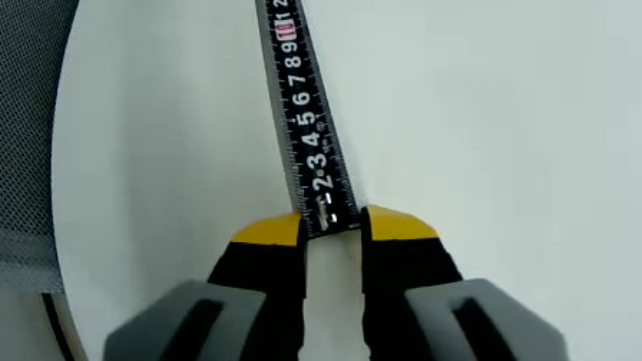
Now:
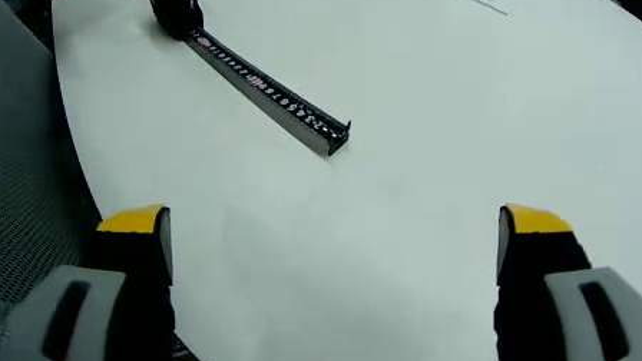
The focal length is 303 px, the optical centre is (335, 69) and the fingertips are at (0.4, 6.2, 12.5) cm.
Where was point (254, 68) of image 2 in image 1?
[299, 3]
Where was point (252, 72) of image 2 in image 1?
[293, 10]
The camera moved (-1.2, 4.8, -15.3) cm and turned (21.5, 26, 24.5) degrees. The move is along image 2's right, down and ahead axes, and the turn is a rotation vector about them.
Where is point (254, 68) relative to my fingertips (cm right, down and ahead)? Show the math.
Same point in image 1: (299, 3)
Lens distortion: small
Corrected for the turn = (299, 3) rotated by (-21.5, -26, -24.5) degrees = (139, 174)
Shift in x = 139 - 254 = -115 px
Pixels from centre = 139 - 335 = -196 px
Depth = (focal length * move right - pixels from centre * move ahead) / shift = (303 * (-1.2) - (-196) * (-15.3)) / (-115) = (-363.6 - 2998.8) / (-115) = -3362.4 / (-115) = 29.2 cm
Right of the camera ≈ -8.0 cm
Down from the camera ≈ -0.1 cm
Offset = (right, down, depth) - fingertips = (-8.0, -0.1, 29.2) - (0.4, 6.2, 12.5) = (-8.4, -6.3, 16.7) cm
If I closed now, would that point be between the fingertips? no
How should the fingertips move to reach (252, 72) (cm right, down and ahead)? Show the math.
Same point in image 1: (293, 10)
Lens distortion: small
Corrected for the turn = (293, 10) rotated by (-21.5, -26, -24.5) degrees = (133, 186)
Shift in x = 133 - 252 = -119 px
Pixels from centre = 133 - 335 = -202 px
Depth = (focal length * move right - pixels from centre * move ahead) / shift = (303 * (-1.2) - (-202) * (-15.3)) / (-119) = (-363.6 - 3090.6) / (-119) = -3454.2 / (-119) = 29.0 cm
Right of the camera ≈ -8.1 cm
Down from the camera ≈ 0.3 cm
Offset = (right, down, depth) - fingertips = (-8.1, 0.3, 29.0) - (0.4, 6.2, 12.5) = (-8.5, -5.9, 16.5) cm
If I closed now, would that point be between the fingertips? no
